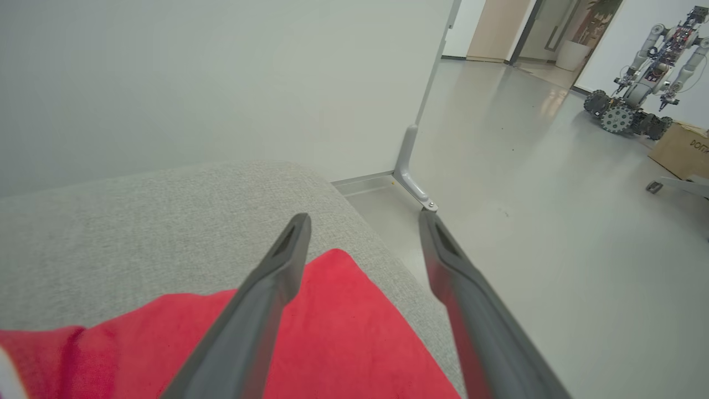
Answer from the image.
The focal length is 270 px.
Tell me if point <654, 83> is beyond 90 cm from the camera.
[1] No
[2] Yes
[2] Yes

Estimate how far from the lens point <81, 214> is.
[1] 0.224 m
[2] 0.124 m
[1] 0.224 m

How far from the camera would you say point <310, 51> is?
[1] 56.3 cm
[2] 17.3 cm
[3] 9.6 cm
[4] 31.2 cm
[1] 56.3 cm

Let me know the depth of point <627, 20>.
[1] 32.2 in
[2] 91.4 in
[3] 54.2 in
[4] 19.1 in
[2] 91.4 in

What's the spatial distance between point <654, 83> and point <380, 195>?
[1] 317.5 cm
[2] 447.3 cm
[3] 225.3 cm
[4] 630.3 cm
[3] 225.3 cm

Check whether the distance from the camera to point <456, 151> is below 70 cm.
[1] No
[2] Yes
[1] No

